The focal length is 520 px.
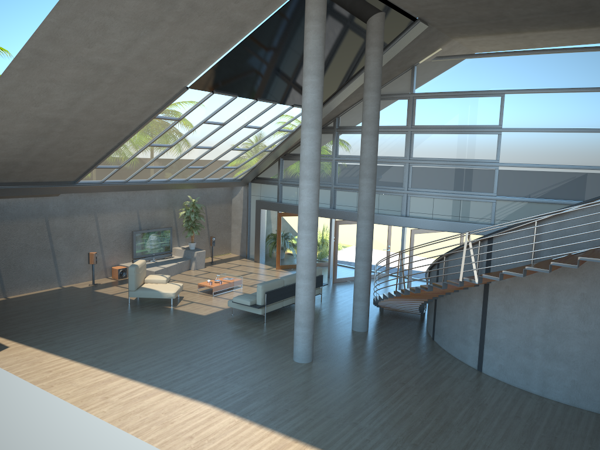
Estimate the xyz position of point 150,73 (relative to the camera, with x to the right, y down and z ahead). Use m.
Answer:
(-2.84, -2.89, 9.90)

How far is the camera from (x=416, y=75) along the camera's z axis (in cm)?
1459

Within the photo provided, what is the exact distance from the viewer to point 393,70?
14.4 meters

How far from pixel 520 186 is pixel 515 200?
1.25 ft

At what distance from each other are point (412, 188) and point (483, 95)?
3.11 m

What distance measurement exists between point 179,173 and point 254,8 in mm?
7565

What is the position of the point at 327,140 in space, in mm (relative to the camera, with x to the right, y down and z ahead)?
(890, -2689, 16619)

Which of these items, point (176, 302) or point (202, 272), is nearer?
point (176, 302)

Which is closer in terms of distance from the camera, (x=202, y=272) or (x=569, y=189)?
(x=569, y=189)

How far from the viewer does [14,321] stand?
11615 millimetres

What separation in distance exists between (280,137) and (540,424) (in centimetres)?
1085

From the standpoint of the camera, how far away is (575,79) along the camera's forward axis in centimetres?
1267

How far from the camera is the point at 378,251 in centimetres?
1705

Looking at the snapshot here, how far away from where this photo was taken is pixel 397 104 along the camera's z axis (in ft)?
49.2

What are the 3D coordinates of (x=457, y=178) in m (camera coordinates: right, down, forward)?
(4.31, -1.28, 14.24)

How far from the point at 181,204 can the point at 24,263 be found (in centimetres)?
569

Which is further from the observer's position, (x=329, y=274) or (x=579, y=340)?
(x=329, y=274)

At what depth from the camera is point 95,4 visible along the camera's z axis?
7571 mm

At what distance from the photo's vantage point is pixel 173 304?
13.3m

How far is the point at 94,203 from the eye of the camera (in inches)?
603

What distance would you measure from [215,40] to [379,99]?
3.67 meters

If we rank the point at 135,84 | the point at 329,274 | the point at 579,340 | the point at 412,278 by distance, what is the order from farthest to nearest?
the point at 329,274 → the point at 412,278 → the point at 135,84 → the point at 579,340

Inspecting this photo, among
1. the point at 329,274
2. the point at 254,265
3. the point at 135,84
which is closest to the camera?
the point at 135,84
